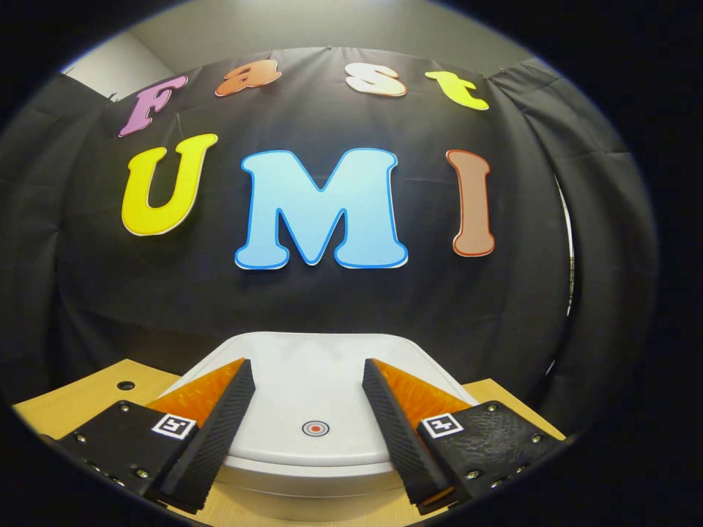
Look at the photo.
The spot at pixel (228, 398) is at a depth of 8.5 centimeters.
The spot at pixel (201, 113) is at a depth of 42.1 centimeters.
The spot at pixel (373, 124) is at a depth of 46.3 centimeters.
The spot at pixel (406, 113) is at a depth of 47.5 centimeters.
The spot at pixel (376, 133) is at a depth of 46.2 centimeters.
